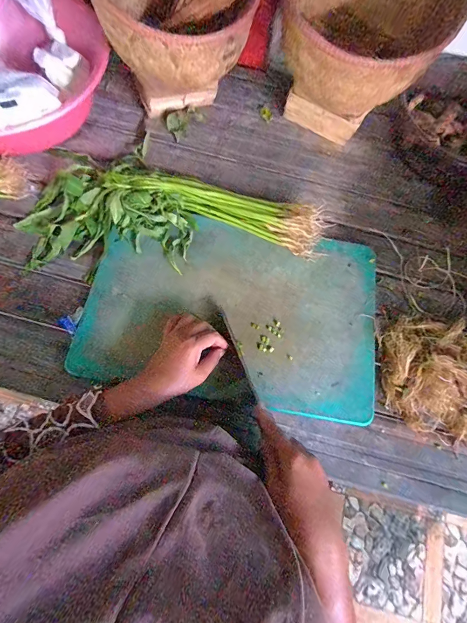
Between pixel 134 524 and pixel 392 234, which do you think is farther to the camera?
pixel 392 234

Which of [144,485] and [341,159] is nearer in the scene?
[144,485]

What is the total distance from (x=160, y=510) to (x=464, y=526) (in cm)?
161.0

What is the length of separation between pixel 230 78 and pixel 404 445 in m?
0.757

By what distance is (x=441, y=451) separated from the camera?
18.18 inches

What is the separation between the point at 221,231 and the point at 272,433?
33.2 centimetres

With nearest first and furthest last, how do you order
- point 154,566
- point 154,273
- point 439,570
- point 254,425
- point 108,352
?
point 154,566 → point 254,425 → point 108,352 → point 154,273 → point 439,570

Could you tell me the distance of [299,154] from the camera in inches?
25.02

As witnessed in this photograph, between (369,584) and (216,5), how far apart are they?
1.775 metres

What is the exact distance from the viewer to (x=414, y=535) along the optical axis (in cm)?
126.8

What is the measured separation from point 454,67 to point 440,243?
361 millimetres

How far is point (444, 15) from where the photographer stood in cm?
53.1

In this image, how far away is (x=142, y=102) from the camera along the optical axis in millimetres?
613

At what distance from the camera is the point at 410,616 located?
1.214 meters

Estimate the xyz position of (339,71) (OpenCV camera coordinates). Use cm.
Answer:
(15.4, -34.8, 46.4)

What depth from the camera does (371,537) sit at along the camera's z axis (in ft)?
4.144

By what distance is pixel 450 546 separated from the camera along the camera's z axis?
1270mm

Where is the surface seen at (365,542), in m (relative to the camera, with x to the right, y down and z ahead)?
(0.516, 0.904, 1.257)

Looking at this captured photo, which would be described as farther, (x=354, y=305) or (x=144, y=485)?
(x=354, y=305)

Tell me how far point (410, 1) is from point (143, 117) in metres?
0.510

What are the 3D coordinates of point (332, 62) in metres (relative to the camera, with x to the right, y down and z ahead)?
(0.142, -0.359, 0.461)

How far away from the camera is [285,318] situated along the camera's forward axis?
50.3cm

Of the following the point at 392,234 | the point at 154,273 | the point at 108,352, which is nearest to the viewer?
the point at 108,352
